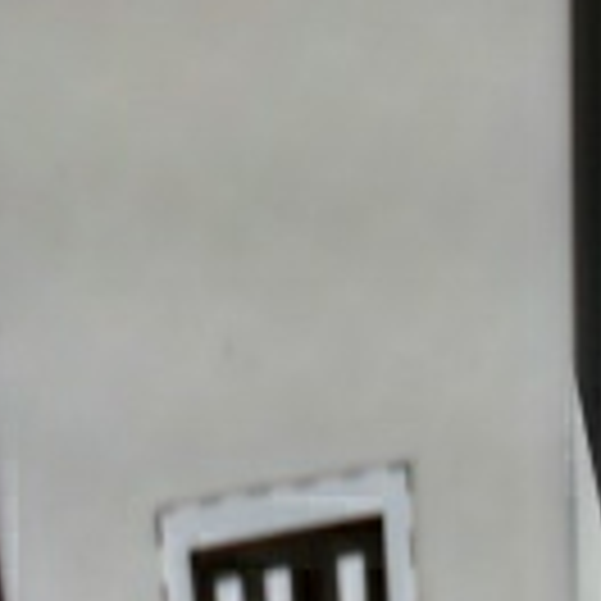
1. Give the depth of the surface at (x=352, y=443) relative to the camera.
3 in
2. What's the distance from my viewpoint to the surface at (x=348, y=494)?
3 in
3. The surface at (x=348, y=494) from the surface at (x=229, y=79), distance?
1 in
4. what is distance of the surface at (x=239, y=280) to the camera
3 in
